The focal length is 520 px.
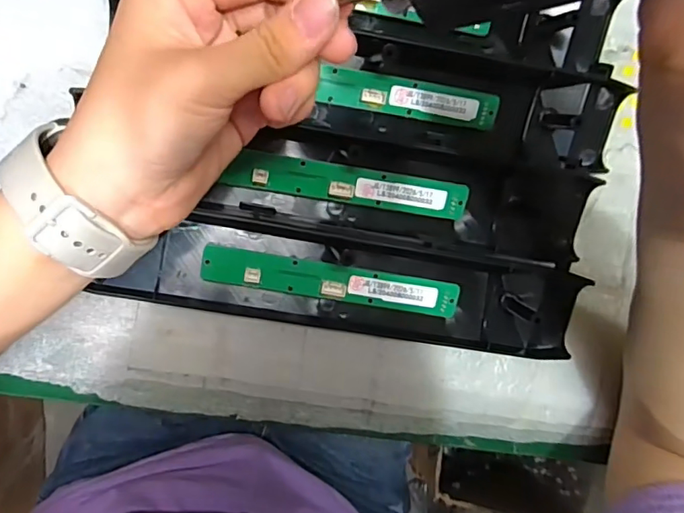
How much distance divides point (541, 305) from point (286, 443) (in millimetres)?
276

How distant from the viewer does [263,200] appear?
277 millimetres

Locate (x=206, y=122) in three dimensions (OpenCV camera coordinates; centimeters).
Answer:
(-4.7, -4.6, 17.5)

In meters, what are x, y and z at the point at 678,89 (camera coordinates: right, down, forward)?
(0.078, -0.039, 0.129)

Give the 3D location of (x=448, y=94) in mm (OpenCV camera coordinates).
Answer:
(57, -88, 289)

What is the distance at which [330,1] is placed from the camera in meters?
0.172

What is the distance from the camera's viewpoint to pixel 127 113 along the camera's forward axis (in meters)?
0.163

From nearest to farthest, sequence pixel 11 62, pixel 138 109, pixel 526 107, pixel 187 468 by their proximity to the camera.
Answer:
pixel 138 109 → pixel 11 62 → pixel 526 107 → pixel 187 468

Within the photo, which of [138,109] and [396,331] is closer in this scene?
[138,109]

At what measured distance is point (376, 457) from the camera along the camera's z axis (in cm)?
49.5

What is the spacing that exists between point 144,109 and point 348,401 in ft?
0.646

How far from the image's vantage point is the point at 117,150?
16.9 centimetres

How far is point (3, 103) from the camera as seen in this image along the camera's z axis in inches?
9.81

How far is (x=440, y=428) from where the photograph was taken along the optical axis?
11.97 inches

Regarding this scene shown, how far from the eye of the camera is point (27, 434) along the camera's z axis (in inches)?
34.09

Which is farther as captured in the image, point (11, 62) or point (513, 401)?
point (513, 401)

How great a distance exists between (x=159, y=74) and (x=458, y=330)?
0.210m

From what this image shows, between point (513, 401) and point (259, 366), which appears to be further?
point (513, 401)

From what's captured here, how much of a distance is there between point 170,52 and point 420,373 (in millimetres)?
214

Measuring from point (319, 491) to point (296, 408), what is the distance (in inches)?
7.18

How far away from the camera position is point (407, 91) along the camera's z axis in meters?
0.283

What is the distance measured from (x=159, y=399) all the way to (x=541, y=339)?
22.0 centimetres

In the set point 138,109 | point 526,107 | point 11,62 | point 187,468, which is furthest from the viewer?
point 187,468
